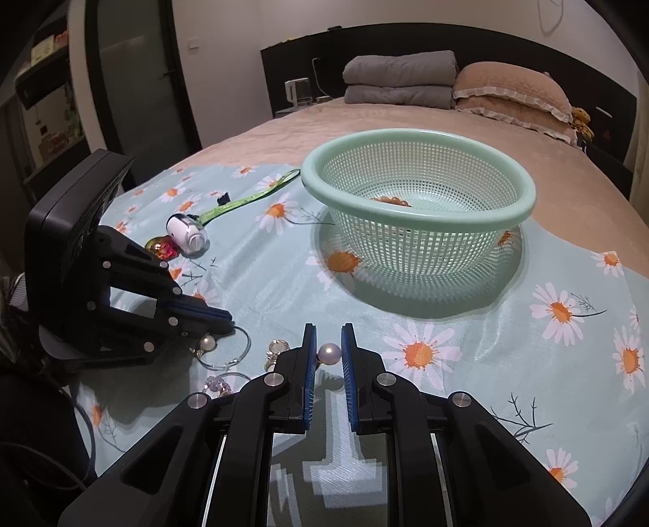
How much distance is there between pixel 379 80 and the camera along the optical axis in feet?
3.348

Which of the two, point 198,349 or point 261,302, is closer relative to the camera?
point 198,349

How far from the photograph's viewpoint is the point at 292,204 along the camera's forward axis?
0.273 m

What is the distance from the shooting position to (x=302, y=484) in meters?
0.093

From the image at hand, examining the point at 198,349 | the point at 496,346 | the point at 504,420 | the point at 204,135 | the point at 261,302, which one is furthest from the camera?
the point at 204,135

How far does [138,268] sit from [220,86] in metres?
2.108

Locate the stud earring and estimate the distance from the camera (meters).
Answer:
(329,354), 0.119 meters

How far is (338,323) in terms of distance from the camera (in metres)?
0.174

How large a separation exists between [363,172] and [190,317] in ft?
0.773

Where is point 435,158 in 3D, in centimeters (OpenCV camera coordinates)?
(13.5, -13.4, 25.8)

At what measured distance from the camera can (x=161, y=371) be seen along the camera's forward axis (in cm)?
15.0

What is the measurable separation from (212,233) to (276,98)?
2.231m

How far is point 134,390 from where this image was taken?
0.447ft

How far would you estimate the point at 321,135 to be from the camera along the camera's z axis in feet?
1.769

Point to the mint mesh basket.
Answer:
[418,191]

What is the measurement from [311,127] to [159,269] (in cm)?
64.3

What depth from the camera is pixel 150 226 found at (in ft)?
1.085

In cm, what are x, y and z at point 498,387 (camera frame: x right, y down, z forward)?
(11.1, 7.5, 11.6)
